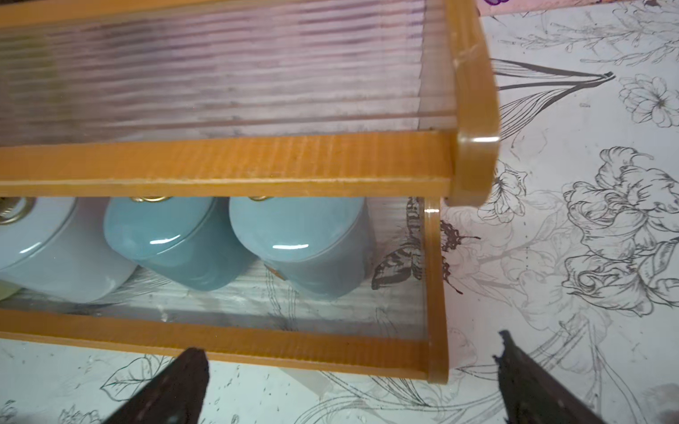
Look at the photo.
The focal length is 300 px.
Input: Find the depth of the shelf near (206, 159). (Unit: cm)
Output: I'd say 11.0 centimetres.
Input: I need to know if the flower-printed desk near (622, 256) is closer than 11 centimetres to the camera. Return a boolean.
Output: false
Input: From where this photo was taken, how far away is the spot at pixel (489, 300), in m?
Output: 0.219 metres.
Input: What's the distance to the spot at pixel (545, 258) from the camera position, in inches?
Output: Roughly 8.9 inches.
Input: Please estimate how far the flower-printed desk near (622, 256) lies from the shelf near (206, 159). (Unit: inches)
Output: It's about 11.1 inches.
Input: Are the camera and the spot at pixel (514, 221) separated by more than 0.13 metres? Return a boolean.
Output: true
